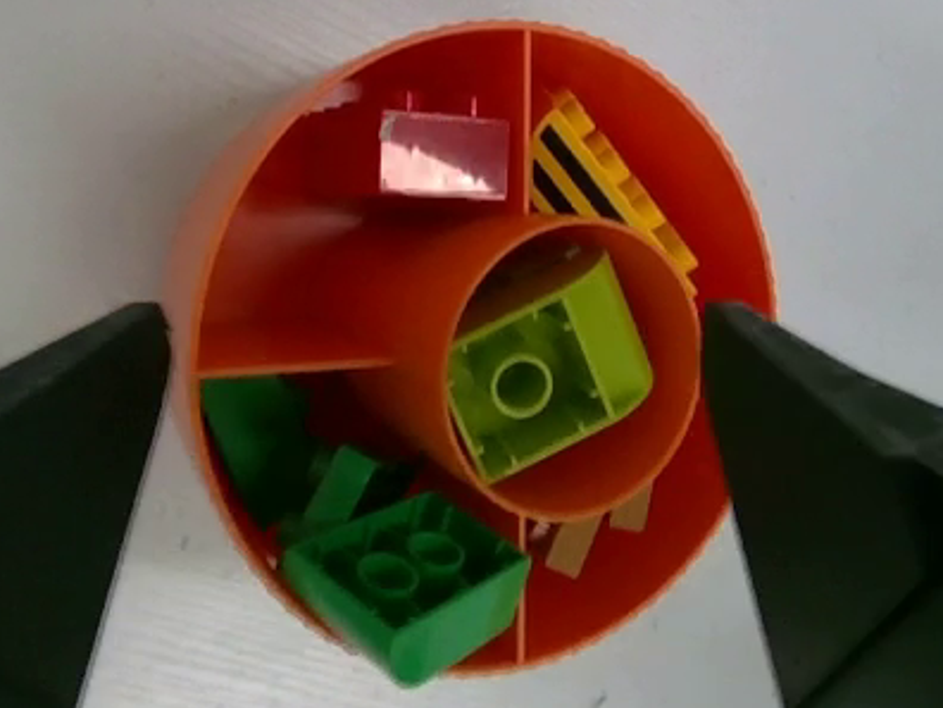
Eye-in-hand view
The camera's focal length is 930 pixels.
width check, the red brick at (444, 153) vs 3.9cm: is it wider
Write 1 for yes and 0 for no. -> 0
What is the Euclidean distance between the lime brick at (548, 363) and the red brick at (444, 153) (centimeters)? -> about 5.0cm
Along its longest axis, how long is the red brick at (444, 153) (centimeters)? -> about 2.9cm
